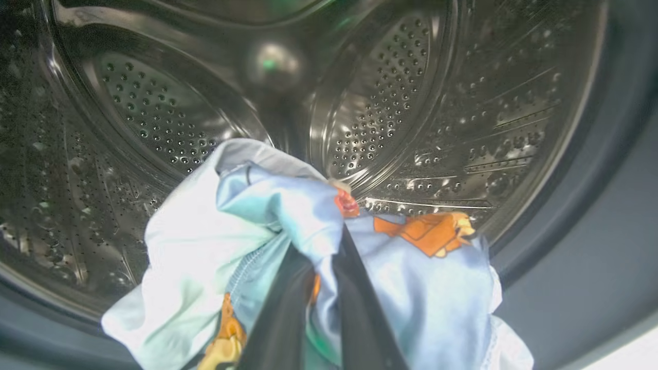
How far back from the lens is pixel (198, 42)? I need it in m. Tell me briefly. The depth is 0.253 m.
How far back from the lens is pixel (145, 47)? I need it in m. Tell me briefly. The depth is 0.244 m.
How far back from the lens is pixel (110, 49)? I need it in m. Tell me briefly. The depth is 0.232 m.
